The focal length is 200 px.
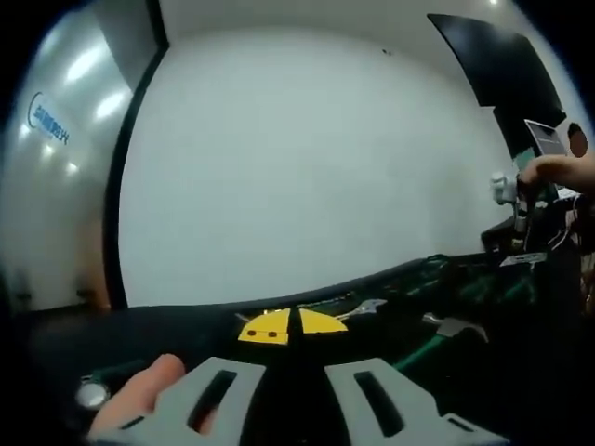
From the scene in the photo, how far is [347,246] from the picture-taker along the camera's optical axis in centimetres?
70.3

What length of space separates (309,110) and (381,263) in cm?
71.7

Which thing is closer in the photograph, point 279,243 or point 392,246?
point 279,243

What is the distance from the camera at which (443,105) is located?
1.052m

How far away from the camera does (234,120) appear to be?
69.4cm

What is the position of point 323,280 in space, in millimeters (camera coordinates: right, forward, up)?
(77, 664, -203)

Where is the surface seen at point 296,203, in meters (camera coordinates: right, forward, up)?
(-0.021, 0.689, 0.066)

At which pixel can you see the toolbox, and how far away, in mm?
(465, 288), 207 mm

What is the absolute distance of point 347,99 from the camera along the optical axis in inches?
32.50

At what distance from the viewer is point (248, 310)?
357 millimetres

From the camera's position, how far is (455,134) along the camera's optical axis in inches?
39.72

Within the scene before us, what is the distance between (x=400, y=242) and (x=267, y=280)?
0.556 metres

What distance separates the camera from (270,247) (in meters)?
0.645

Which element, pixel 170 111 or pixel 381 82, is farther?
pixel 381 82

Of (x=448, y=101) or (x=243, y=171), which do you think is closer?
(x=243, y=171)

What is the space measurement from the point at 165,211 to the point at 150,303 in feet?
1.137

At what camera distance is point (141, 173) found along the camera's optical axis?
1.894 ft

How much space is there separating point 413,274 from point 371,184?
0.462 metres
